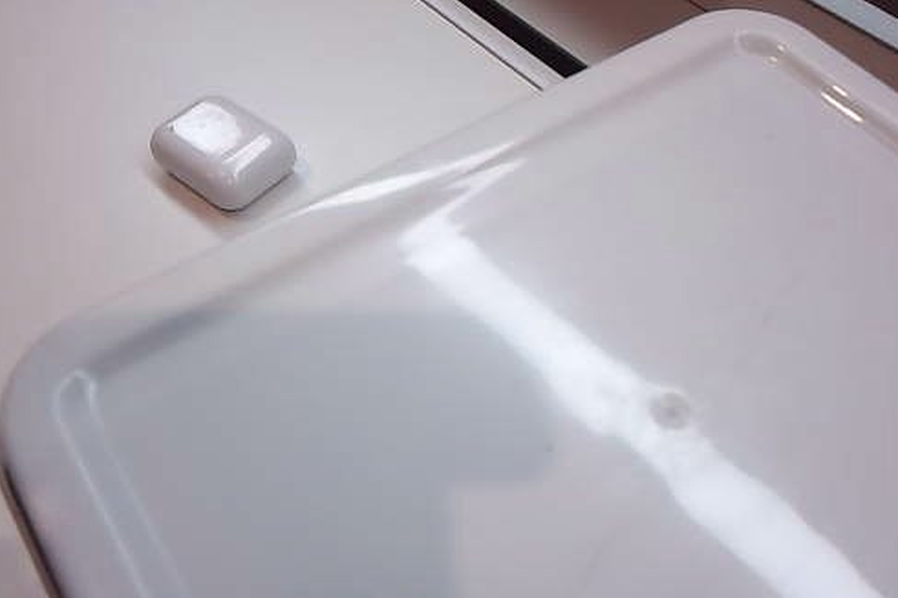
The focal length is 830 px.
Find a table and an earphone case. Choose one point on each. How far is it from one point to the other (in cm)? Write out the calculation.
Table: pixel (19, 245), depth ≈ 34.4 cm
Earphone case: pixel (224, 150), depth ≈ 34.7 cm
Difference in the image plane ≈ 9.2 cm
Depth difference = 34.7 − 34.4 = 0.3 cm
Distance = √(difference in the image plane² + depth difference²) = √(9.2² + 0.3²) = 9.2 cm
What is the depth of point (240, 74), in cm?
40.4
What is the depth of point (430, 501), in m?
0.113
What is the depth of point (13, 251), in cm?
34.2
